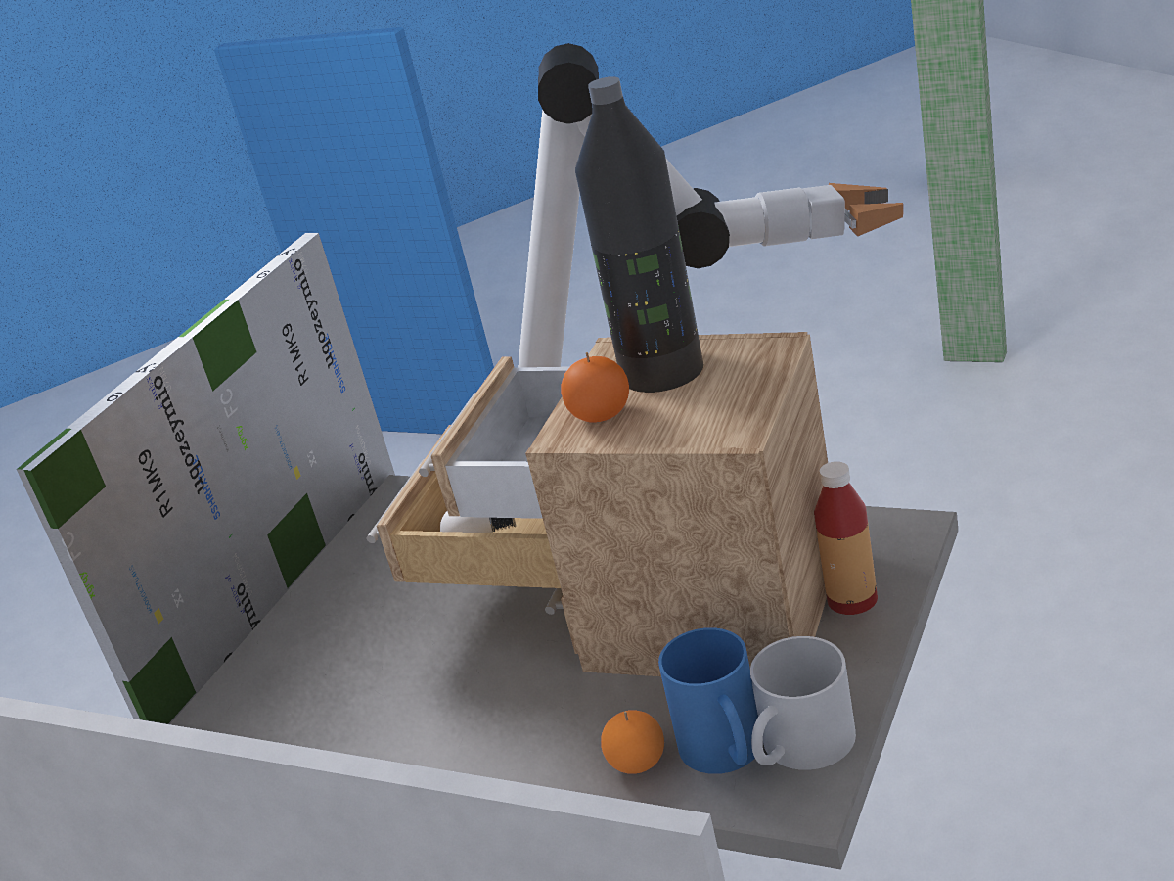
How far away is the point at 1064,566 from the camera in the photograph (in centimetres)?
269.8

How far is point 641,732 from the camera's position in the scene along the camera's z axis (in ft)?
4.656

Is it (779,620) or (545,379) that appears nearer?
(779,620)

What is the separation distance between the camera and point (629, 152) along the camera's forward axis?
139.1 cm

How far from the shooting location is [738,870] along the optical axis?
7.364ft

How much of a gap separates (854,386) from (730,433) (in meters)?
2.041

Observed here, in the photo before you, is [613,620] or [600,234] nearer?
[600,234]

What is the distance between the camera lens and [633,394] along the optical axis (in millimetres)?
1515

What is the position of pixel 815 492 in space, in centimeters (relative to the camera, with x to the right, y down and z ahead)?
(24.1, 5.5, 157.0)

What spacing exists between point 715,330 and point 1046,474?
1.063 metres

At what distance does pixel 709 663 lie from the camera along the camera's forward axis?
145.8 centimetres

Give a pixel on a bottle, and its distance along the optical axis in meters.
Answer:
(637, 246), 1.426 meters

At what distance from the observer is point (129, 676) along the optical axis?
1.603 m

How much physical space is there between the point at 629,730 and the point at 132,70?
3.233 m

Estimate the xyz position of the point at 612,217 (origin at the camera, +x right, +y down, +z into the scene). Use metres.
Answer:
(0.025, -0.212, 1.414)

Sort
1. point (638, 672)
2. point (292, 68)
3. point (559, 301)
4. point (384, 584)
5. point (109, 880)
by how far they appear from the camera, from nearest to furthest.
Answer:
point (109, 880), point (638, 672), point (559, 301), point (384, 584), point (292, 68)

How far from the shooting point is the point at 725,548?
144.2cm

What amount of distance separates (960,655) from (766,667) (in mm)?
1219
